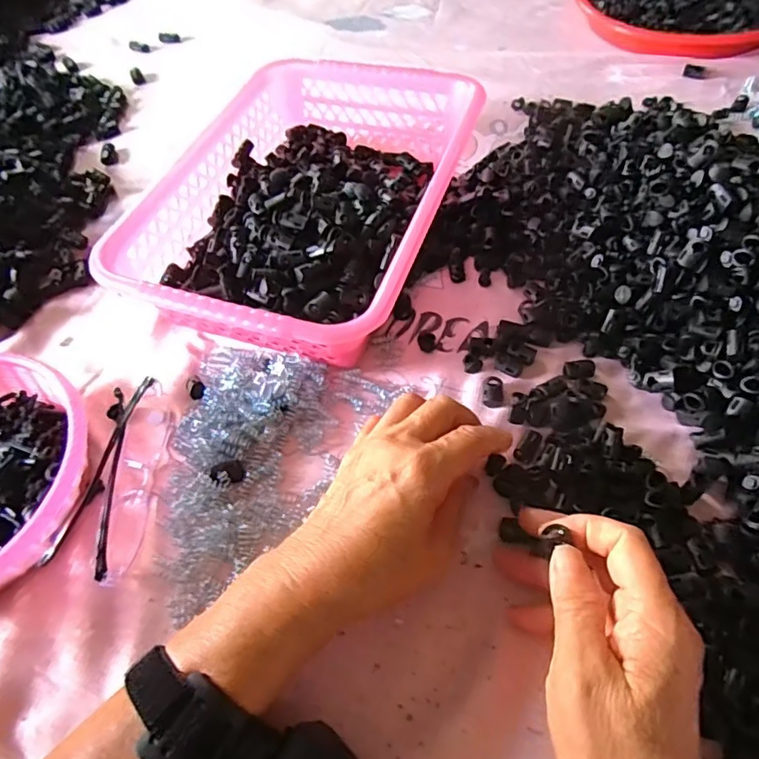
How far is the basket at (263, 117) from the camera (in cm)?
44.1
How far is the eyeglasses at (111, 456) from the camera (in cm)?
34.3
